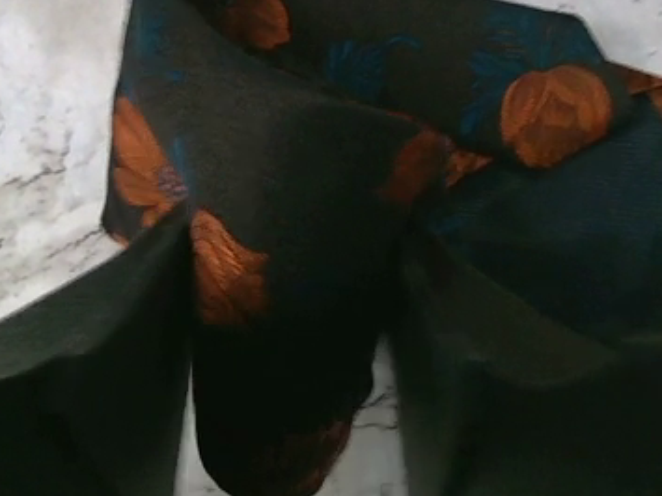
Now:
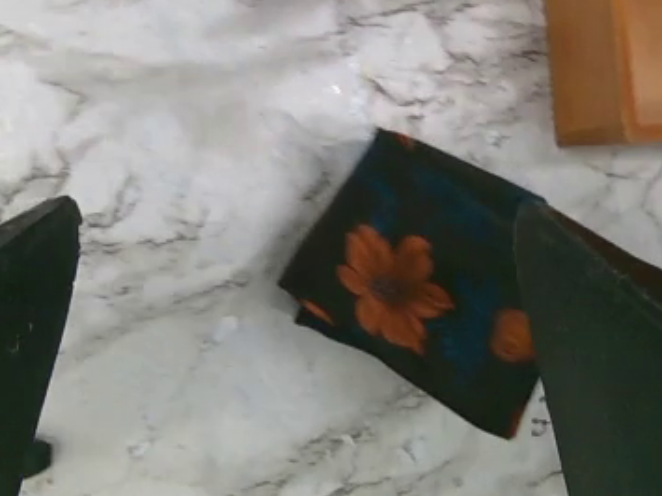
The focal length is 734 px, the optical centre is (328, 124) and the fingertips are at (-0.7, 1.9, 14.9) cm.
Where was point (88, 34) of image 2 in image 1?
out of view
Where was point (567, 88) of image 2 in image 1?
out of view
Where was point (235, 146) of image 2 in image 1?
[94, 39]
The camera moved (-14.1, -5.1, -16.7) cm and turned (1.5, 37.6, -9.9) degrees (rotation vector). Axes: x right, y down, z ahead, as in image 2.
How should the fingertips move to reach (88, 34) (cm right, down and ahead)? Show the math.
Match in image 1: out of view, so can't triangulate
Estimated depth: about 28.2 cm
Right of the camera = (x - centre x) * depth / focal length = (88 - 328) * 28.2 / 734 = -9.2 cm
Down from the camera = (y - centre y) * depth / focal length = (34 - 124) * 28.2 / 734 = -3.5 cm
Offset = (right, down, depth) - fingertips = (-9.2, -3.5, 28.2) - (-0.7, 1.9, 14.9) = (-8.5, -5.4, 13.3) cm
Would the fingertips close on that exact spot? no
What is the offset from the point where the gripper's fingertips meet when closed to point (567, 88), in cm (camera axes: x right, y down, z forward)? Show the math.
Match in image 1: out of view, so can't triangulate
Estimated depth: about 32.9 cm
Right of the camera = (x - centre x) * depth / focal length = (567 - 328) * 32.9 / 734 = 10.7 cm
Down from the camera = (y - centre y) * depth / focal length = (88 - 124) * 32.9 / 734 = -1.6 cm
Offset = (right, down, depth) - fingertips = (10.7, -1.6, 32.9) - (-0.7, 1.9, 14.9) = (11.4, -3.5, 18.0) cm
Would the fingertips close on that exact spot? no
